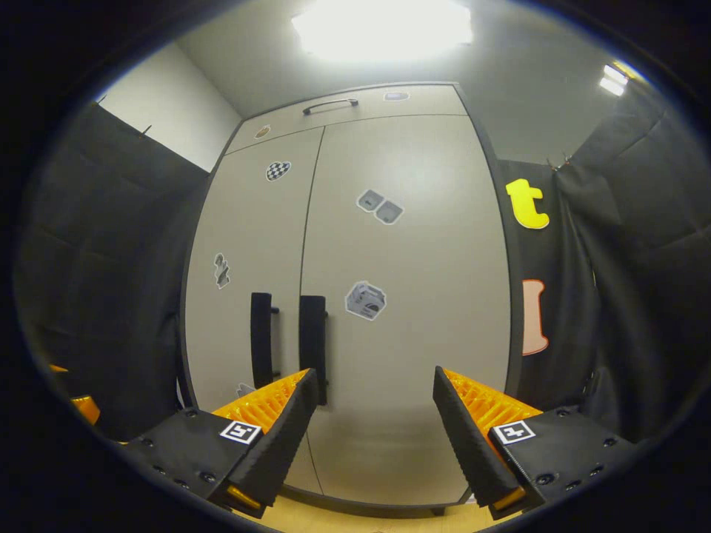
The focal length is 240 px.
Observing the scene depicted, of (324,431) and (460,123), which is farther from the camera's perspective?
(460,123)

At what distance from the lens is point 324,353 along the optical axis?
0.725 feet

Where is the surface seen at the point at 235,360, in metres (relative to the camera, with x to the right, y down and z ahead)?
(-0.171, 0.146, 0.279)

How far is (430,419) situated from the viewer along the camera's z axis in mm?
199

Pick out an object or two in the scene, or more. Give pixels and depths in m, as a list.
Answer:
- small drawer handle [331,106]: 0.348 m
- tall grey double-door shoe cabinet [376,295]: 0.246 m

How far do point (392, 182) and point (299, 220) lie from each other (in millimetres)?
128

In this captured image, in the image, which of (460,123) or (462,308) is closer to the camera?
(462,308)

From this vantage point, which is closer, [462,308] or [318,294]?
[462,308]

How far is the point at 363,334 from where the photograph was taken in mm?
241

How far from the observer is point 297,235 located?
290 millimetres

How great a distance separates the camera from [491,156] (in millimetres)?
241

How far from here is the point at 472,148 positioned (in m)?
0.252

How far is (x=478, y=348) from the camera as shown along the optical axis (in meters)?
0.204

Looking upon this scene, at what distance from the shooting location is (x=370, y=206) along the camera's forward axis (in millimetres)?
271

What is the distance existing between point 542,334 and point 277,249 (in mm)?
948

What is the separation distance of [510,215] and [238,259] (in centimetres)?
35.8

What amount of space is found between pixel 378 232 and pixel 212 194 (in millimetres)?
339

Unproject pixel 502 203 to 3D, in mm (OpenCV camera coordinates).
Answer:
(167, -85, 227)
